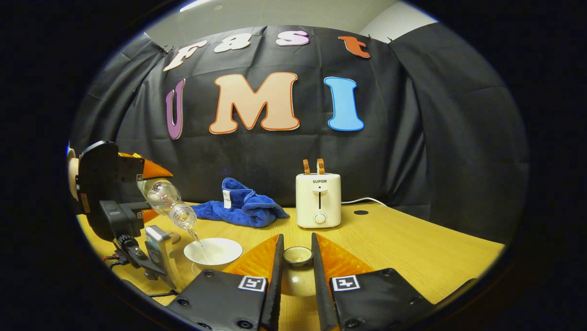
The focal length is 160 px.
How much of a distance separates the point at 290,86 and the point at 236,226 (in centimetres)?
66.8

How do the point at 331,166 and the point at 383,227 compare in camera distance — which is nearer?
the point at 383,227

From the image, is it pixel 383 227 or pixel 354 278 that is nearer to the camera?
pixel 354 278

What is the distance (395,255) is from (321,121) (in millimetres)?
604

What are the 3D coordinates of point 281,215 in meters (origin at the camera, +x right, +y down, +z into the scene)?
(-0.043, 0.199, 0.520)

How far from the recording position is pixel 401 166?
0.600 m

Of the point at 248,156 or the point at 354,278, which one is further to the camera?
the point at 248,156

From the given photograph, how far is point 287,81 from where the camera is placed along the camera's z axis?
62.3 centimetres

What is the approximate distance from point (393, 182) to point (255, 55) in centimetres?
100.8

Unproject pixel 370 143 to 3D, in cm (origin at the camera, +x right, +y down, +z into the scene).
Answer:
(34.2, -11.3, 63.0)

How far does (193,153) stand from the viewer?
0.617 m

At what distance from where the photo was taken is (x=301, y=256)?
0.110 meters

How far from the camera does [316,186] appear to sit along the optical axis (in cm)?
40.7

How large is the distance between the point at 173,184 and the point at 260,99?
637 millimetres

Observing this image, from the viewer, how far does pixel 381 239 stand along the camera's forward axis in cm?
29.5

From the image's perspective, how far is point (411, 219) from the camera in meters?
0.373

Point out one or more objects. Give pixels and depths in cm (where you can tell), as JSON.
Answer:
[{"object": "bottle", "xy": [166, 201]}, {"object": "crumpled blue cloth", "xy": [246, 205], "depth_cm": 41.5}, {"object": "white toaster", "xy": [319, 199], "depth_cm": 40.6}, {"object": "teacup lid", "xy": [298, 277], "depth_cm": 9.1}, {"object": "table", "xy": [400, 242], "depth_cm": 25.6}]

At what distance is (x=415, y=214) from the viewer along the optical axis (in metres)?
0.558
